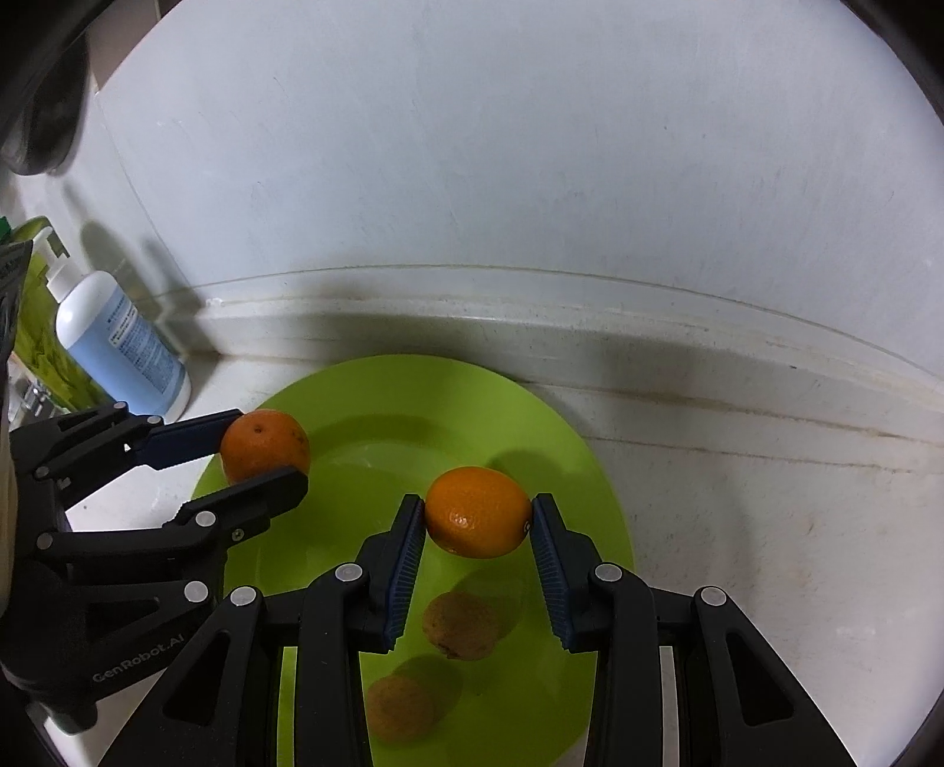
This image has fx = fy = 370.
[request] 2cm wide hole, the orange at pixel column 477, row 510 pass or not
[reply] nope
